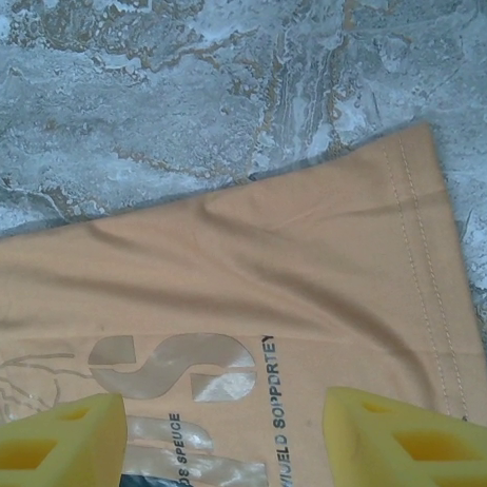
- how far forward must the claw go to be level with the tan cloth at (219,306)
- The tan cloth at (219,306): 106 mm.
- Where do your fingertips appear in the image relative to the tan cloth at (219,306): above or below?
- In the image, the fingertips are below the tan cloth at (219,306).
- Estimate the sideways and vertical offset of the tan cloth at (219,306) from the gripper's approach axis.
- Go 1 mm to the left and 40 mm down.
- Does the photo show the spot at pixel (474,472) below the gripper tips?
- Yes.
